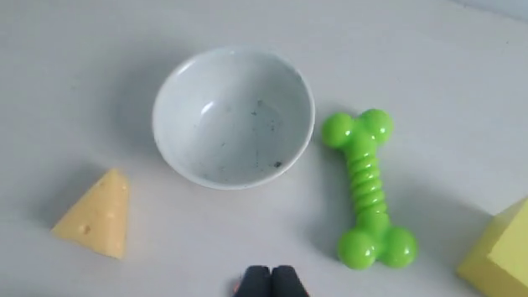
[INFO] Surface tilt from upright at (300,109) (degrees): 24
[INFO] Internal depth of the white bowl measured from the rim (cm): 5
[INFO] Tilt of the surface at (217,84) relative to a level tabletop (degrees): 64
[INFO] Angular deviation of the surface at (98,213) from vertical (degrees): 84
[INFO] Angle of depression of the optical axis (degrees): 65
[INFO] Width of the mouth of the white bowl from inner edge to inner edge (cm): 12
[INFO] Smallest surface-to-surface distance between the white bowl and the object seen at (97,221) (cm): 4
